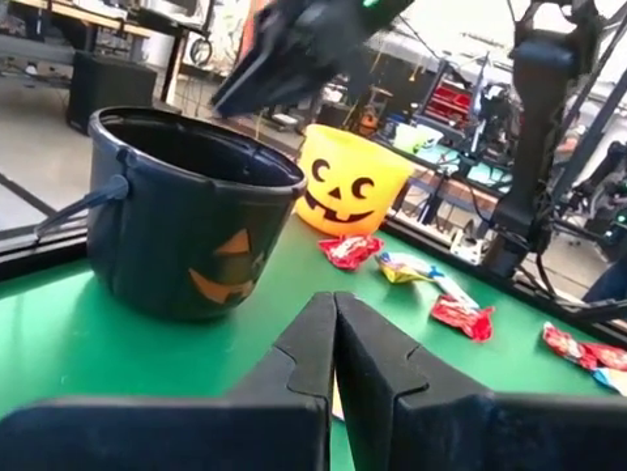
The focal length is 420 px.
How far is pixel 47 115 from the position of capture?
332.6 centimetres

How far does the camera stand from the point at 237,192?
0.27 metres

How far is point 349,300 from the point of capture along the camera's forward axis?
0.10 m

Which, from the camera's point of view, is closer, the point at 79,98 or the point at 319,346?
the point at 319,346

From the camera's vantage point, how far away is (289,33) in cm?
27.5

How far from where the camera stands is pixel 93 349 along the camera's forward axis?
0.29 metres

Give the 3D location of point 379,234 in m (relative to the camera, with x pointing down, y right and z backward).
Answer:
(-0.001, 0.116, -0.755)

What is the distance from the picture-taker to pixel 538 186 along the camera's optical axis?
2.002ft

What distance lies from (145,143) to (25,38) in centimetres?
347.9

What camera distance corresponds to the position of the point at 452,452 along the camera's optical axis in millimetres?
44

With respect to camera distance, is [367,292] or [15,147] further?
[15,147]

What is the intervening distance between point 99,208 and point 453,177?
1.69m

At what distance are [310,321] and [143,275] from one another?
0.25 meters

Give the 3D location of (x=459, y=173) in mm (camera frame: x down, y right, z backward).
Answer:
(-261, 612, -1807)

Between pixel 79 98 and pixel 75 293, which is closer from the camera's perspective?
pixel 75 293

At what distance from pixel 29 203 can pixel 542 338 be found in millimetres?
2329

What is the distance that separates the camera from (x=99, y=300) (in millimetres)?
332

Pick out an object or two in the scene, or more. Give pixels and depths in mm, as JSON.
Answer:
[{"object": "black bucket", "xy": [184, 215], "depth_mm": 275}]
